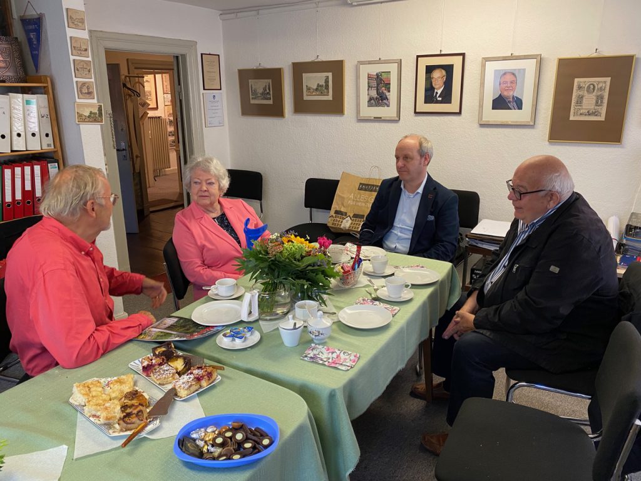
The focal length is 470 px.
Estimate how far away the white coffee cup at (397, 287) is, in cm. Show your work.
Edge pixels: (394, 275), (394, 298)
True span ≈ 9.1 cm
Span in pixels = 298 − 275 = 23 px
Distance from the camera = focal length × true span ÷ span in pixels = 470 × 9.1 ÷ 23 = 186.0 cm
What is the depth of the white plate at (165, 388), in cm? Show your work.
Edge pixels: (128, 364), (221, 378)
True span ≈ 26.4 cm
Span in pixels = √((221 − 128)² + (378 − 364)²) = 94 px
Distance from the camera = focal length × true span ÷ span in pixels = 470 × 26.4 ÷ 94 = 132.0 cm
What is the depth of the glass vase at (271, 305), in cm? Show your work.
Edge pixels: (259, 284), (259, 319)
True span ≈ 12.7 cm
Span in pixels = 319 − 284 = 35 px
Distance from the camera = focal length × true span ÷ span in pixels = 470 × 12.7 ÷ 35 = 170.5 cm
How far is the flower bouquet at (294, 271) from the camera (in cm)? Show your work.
Edge pixels: (239, 268), (335, 268)
True span ≈ 34.6 cm
Span in pixels = 335 − 239 = 96 px
Distance from the camera = focal length × true span ÷ span in pixels = 470 × 34.6 ÷ 96 = 169.4 cm
